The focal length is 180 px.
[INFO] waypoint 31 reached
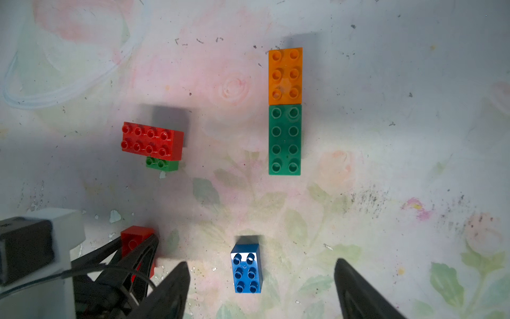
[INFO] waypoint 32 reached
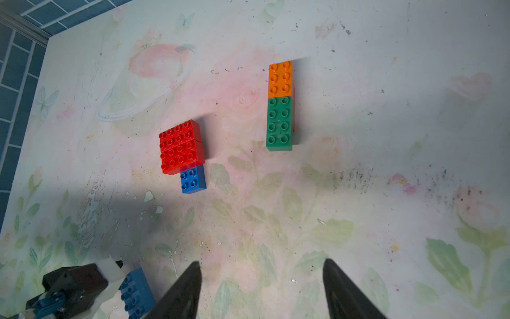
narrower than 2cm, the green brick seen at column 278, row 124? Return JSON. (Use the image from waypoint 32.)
{"answer": false}

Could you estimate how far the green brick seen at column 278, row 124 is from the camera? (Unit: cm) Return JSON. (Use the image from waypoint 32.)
{"answer_cm": 23.2}

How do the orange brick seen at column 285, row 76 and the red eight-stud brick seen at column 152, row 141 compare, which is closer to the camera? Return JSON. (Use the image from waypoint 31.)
{"answer": "orange brick"}

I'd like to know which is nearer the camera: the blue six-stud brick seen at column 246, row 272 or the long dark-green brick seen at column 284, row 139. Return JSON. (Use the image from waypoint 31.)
{"answer": "long dark-green brick"}

